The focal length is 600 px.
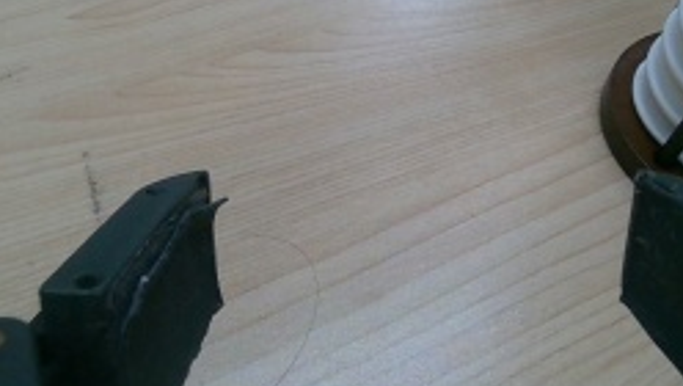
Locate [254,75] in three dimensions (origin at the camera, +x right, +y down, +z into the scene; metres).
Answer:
(-0.036, -0.049, 0.252)

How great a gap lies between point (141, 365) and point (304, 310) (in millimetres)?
124

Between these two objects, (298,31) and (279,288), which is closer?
(279,288)

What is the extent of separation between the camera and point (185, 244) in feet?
0.282

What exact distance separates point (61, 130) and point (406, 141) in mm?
134

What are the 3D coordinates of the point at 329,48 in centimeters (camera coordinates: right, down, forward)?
(-0.5, -6.4, 26.3)

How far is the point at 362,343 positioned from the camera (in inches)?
7.47

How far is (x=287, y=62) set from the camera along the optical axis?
257mm

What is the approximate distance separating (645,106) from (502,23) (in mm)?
80

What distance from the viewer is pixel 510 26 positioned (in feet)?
0.899

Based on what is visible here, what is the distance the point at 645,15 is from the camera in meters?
0.282

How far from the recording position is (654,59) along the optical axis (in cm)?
22.3

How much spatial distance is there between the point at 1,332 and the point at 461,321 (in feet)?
0.496

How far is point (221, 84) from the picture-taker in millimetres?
249

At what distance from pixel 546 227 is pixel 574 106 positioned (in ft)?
0.209

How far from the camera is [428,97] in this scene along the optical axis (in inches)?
9.76

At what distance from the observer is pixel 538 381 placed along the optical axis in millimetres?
184

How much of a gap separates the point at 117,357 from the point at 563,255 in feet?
0.572

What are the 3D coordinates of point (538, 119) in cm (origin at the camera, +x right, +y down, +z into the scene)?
(8.1, -3.0, 24.2)

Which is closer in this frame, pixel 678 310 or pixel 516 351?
pixel 678 310

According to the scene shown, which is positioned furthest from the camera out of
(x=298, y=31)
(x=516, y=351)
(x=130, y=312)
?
(x=298, y=31)

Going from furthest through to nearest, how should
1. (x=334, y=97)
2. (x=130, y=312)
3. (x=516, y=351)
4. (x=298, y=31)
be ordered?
(x=298, y=31) → (x=334, y=97) → (x=516, y=351) → (x=130, y=312)
